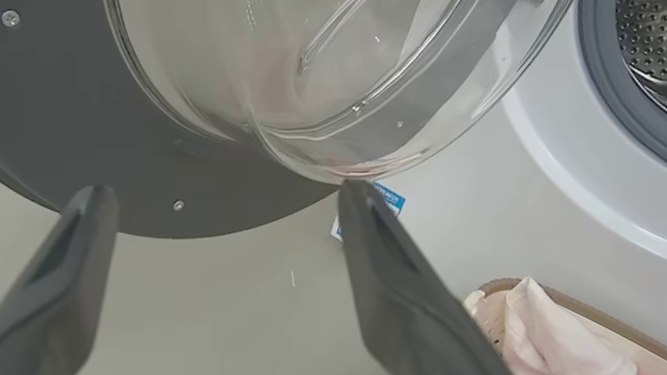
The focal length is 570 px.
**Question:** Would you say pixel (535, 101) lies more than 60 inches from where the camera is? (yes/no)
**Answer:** No.

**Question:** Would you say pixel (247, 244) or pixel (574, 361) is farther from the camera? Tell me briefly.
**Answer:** Farther: pixel (247, 244)

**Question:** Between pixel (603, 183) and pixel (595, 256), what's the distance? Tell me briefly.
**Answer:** ~3.3 inches

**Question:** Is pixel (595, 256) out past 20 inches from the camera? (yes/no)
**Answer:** Yes.

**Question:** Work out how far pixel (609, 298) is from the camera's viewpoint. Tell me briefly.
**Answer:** Roughly 25.6 inches from the viewpoint.

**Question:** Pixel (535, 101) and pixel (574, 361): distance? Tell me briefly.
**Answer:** My estimate is 10.4 inches.

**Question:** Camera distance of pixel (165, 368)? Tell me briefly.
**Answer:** Looks like 22.6 inches.

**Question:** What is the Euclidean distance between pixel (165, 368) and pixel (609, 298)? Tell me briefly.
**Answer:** Roughly 18.5 inches.

